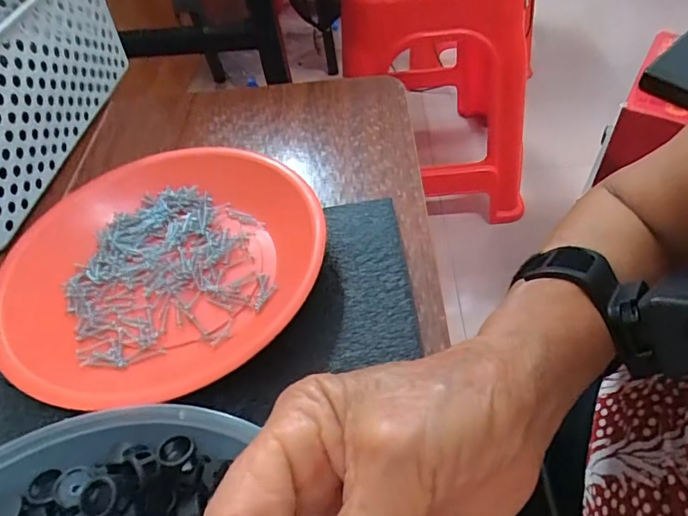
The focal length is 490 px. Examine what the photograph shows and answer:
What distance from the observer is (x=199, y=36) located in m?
0.598

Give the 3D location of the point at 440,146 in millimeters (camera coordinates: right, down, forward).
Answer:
(231, -264, 1139)

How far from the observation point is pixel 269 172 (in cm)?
35.0

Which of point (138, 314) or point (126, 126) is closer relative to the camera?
point (138, 314)

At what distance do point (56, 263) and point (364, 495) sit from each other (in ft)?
0.909

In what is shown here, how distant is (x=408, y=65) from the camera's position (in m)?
1.017

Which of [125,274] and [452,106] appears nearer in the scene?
[125,274]

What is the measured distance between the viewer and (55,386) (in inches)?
10.42

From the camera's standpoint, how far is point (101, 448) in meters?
0.240

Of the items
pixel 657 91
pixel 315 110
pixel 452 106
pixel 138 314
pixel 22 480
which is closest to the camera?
pixel 22 480

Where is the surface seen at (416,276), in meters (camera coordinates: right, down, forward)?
(0.050, 0.013, 0.326)

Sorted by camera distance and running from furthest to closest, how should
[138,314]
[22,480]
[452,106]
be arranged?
[452,106] > [138,314] > [22,480]

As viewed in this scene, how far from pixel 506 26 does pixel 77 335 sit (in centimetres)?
73.6

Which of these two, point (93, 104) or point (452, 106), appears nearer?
point (93, 104)

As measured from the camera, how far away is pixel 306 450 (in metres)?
0.147

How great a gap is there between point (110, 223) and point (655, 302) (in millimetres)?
329

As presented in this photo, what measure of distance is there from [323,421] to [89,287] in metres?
0.235

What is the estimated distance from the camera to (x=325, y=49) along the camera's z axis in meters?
1.266

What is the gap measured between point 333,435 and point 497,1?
2.412 ft

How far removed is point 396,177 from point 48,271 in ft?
0.800

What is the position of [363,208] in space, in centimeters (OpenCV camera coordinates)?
(1.5, -3.5, 34.8)

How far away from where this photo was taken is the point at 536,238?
0.997m

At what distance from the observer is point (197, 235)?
1.116ft
